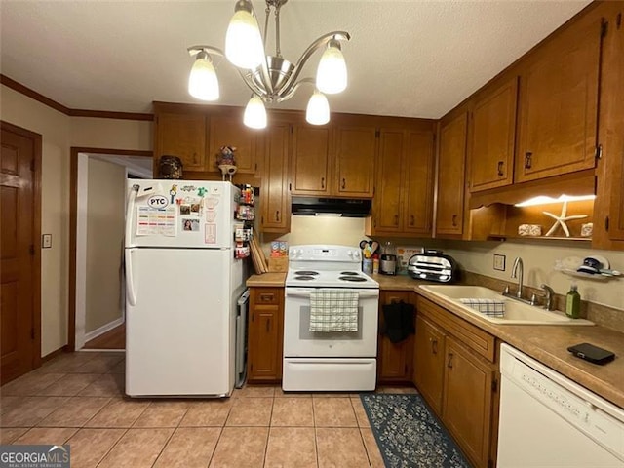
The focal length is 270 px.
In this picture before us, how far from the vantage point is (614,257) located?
1.42 meters

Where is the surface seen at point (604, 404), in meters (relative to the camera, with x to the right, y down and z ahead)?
(0.94, 0.55, 0.88)

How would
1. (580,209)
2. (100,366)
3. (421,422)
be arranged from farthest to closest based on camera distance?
(100,366), (421,422), (580,209)

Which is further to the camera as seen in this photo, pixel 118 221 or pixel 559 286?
pixel 118 221

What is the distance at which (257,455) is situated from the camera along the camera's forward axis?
64.8 inches

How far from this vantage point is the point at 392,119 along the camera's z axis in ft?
8.75

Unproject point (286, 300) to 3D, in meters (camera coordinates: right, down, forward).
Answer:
(-0.21, 0.56, 2.27)

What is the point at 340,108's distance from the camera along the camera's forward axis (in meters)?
2.51

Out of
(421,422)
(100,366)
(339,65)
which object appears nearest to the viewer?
(339,65)

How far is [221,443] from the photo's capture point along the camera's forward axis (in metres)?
1.73

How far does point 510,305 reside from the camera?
192 centimetres

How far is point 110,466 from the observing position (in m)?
1.54

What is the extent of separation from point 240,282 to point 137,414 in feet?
3.84

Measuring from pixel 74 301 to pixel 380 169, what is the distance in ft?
11.2

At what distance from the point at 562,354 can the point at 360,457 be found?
1.26 meters

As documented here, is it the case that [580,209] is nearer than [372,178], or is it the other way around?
[580,209]

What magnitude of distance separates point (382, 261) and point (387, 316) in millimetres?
708

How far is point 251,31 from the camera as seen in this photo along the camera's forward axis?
0.90 meters

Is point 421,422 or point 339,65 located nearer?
point 339,65

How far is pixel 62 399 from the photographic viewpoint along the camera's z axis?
2.10 m

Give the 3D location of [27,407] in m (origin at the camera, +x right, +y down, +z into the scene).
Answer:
(-2.08, 1.26, 2.00)

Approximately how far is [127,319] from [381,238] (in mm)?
2433

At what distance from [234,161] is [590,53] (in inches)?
93.4
